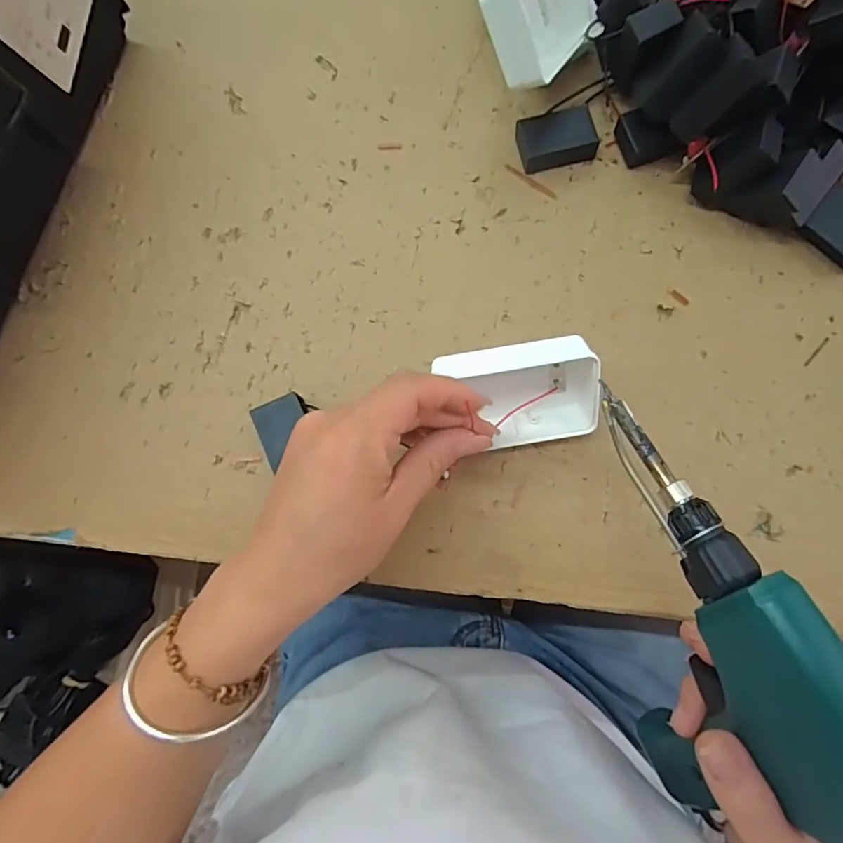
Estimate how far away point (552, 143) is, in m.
0.327
